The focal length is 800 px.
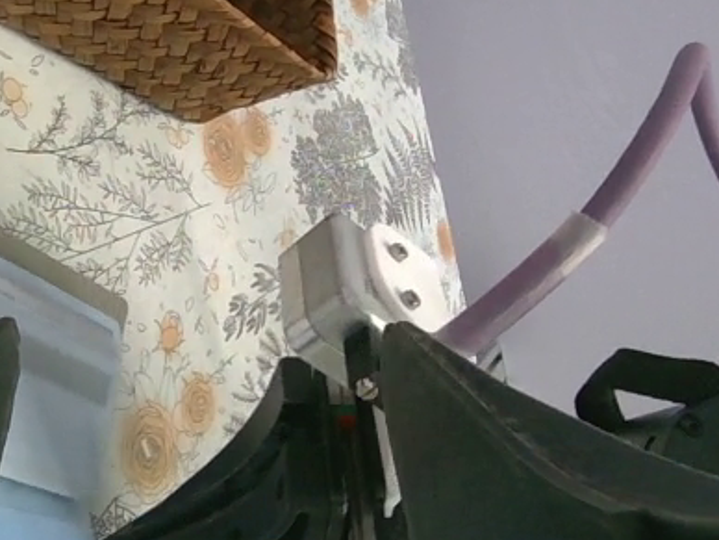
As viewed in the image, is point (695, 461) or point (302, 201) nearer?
point (695, 461)

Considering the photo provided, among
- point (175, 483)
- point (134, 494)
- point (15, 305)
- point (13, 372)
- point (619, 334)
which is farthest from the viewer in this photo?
point (619, 334)

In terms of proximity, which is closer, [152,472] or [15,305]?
[15,305]

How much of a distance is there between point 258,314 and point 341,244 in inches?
9.30

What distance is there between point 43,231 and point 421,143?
49.7 cm

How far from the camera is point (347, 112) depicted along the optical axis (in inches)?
23.70

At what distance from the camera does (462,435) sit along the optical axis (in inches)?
4.26

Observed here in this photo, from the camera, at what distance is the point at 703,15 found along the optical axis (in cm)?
71.3

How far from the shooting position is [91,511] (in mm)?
282

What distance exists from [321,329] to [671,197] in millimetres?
627

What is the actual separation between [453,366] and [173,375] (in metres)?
0.268

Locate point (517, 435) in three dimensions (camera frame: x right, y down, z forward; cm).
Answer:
(1.7, 1.9, 9.6)

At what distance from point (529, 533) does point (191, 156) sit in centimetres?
34.2

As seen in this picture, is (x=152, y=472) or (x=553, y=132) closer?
(x=152, y=472)

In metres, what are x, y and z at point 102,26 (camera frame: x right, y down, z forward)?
(-0.101, -0.096, 0.297)

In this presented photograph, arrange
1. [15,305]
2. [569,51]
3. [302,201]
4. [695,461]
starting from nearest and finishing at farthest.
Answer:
[695,461] → [15,305] → [302,201] → [569,51]

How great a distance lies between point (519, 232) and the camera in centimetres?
81.3

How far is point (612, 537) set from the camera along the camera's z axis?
72 millimetres

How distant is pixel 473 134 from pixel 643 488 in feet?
2.437

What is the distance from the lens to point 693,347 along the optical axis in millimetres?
789

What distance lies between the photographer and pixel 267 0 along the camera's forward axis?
41.0 cm

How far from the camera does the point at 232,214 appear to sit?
43.3 centimetres

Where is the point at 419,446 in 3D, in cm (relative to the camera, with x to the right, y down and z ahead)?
(0.9, 2.7, 12.8)
